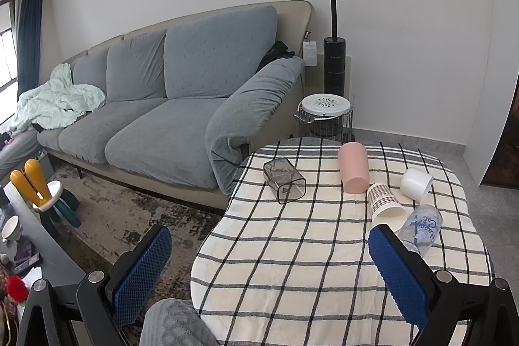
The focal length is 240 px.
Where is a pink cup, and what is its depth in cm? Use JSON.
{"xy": [353, 155], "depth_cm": 51.4}
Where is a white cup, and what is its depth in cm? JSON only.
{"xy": [416, 183], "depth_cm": 43.8}
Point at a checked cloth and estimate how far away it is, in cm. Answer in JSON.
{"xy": [288, 289], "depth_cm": 34.4}
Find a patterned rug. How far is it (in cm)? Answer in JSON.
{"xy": [116, 214], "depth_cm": 113.7}
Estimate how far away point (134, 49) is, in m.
1.393
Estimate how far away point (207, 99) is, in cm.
127.8
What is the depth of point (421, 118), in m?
1.308
